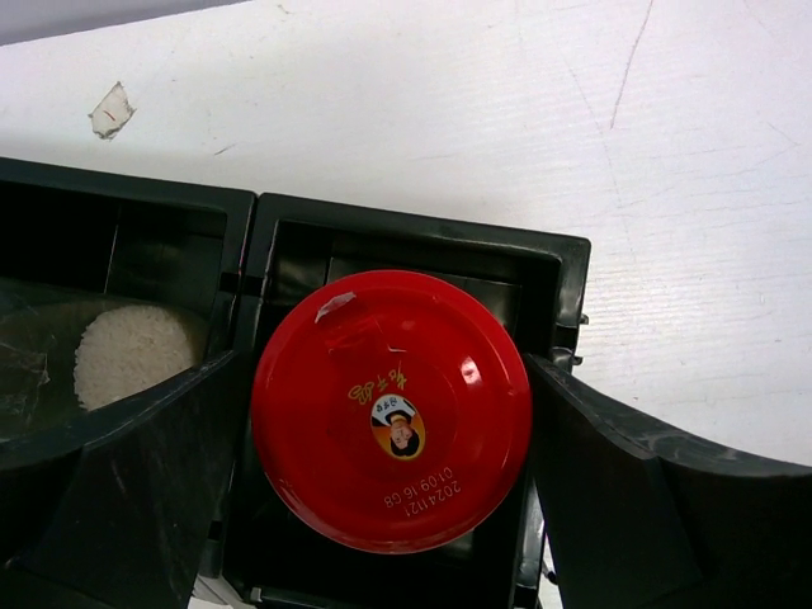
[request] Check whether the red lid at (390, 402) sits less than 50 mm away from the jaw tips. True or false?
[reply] true
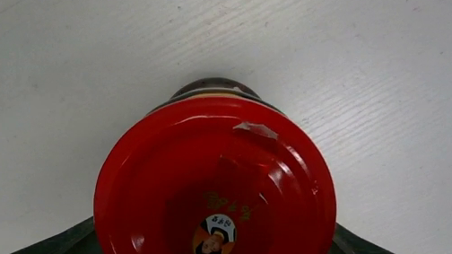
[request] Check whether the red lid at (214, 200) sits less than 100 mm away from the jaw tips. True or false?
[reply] true
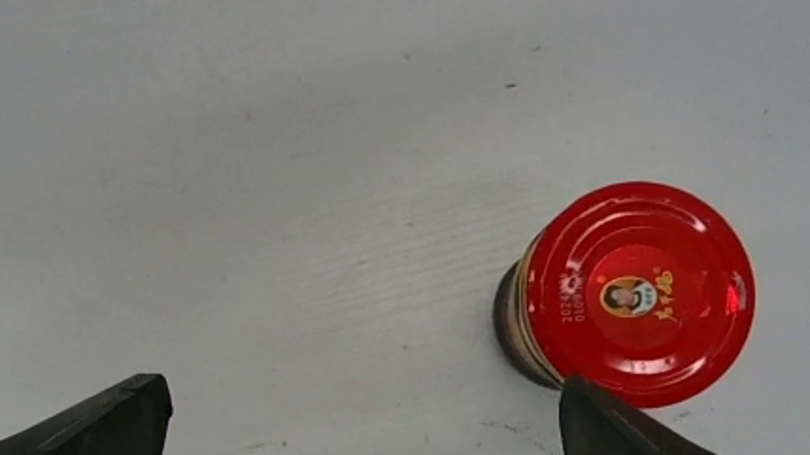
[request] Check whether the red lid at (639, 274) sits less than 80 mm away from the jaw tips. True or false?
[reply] false
